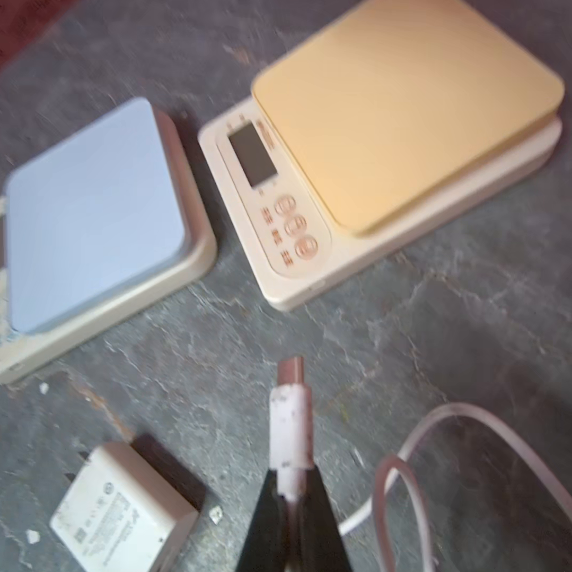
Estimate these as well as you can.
> Suppose the charger gets bumped leftward in the photo. Does that move it toward the centre? Format: JSON
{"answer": "no"}
> Is the charger more or less of a hazard to an arm working on the right side of the view than to one on the left? Format: JSON
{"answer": "less"}
